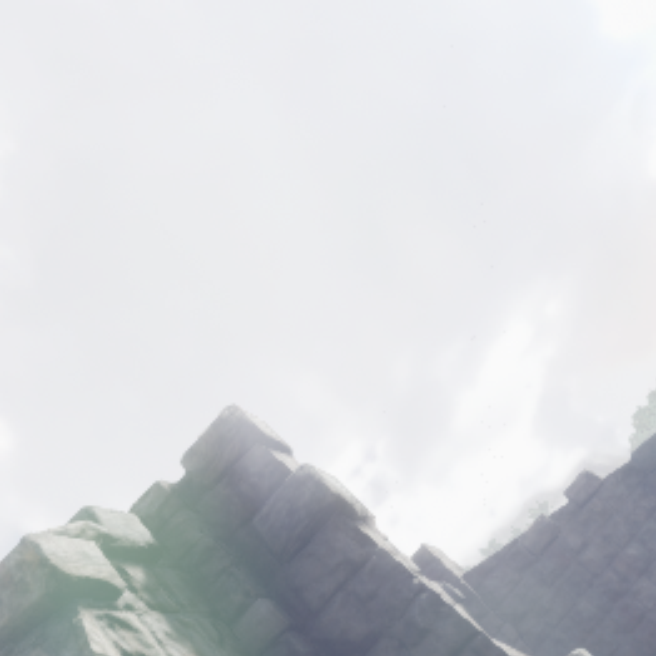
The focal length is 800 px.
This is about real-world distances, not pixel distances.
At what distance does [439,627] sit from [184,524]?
2150 millimetres

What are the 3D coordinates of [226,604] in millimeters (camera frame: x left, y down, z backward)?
(750, 2077, -6064)

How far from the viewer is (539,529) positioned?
14.4 metres

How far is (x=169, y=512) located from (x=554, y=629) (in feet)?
31.9

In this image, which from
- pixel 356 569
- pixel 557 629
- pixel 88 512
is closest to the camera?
pixel 88 512

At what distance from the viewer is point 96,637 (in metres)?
4.46

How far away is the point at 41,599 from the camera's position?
14.8ft

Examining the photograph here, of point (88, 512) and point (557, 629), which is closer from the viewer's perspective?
point (88, 512)

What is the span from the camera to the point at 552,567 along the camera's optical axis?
14149 millimetres

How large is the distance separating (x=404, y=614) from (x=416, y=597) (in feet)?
0.51

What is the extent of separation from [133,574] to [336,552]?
1.54m

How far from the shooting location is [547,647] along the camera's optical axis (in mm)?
13758

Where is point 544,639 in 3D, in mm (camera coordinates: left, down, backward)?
(-3784, 5408, -13813)

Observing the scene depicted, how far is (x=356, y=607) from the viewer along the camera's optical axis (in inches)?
235

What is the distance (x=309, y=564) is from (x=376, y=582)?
1.87 ft

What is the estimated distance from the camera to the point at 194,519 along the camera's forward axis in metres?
6.47

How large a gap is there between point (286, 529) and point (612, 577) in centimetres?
947

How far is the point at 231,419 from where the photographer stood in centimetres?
691

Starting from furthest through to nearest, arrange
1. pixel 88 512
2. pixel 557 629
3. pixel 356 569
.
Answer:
pixel 557 629 → pixel 356 569 → pixel 88 512

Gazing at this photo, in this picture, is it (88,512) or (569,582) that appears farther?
(569,582)

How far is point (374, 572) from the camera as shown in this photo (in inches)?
237

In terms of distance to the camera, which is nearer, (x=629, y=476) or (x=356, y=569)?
(x=356, y=569)

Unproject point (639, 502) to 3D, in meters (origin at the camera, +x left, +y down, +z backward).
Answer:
(-5.51, 3.06, -13.94)
